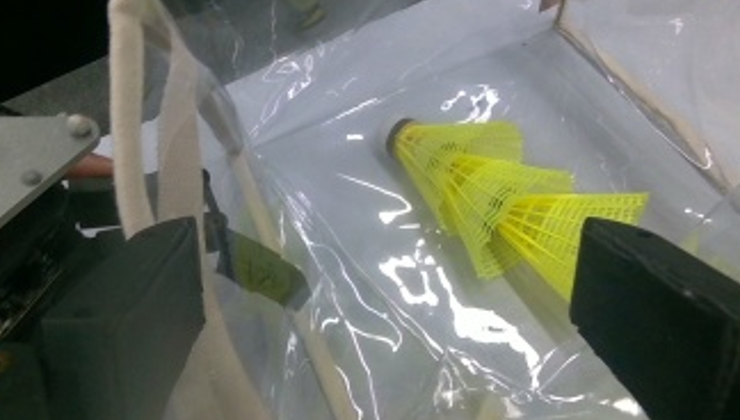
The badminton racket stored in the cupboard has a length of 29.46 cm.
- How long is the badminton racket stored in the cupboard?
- 29.46 cm
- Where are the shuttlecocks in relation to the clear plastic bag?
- The shuttlecocks are inside the clear plastic bag.
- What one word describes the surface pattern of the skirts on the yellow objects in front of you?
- Mesh
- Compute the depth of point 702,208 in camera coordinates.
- Roughly 27.6cm.
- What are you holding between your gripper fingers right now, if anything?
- Nothing yet
